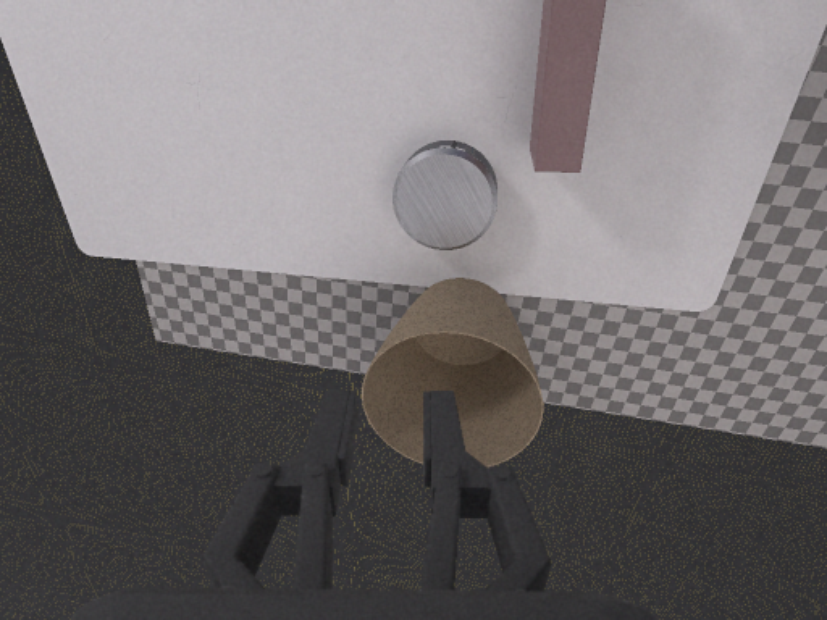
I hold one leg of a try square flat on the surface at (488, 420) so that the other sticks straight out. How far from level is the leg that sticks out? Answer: About 9°.
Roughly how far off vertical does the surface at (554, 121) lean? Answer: About 90°.
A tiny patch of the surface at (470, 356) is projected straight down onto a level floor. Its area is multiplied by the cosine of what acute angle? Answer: About 2°.
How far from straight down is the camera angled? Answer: About 32°.
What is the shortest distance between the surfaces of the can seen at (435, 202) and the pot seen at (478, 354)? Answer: About 35 mm.
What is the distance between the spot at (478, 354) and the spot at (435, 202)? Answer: About 175 mm.
